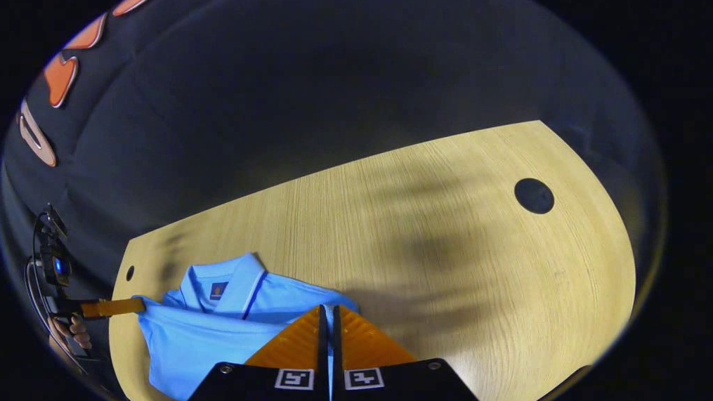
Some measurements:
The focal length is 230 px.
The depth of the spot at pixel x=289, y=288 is 8.5 inches.
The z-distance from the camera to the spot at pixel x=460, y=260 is 7.5 inches.
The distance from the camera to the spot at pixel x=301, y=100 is 7.7 inches.
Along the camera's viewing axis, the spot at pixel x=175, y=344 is 6.4 inches out.
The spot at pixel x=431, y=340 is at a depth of 5.8 inches.
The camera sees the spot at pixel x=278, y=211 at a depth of 12.0 inches.
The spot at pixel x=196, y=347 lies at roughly 6.4 inches from the camera.
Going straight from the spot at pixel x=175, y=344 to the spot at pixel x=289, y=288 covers 8.1 inches.
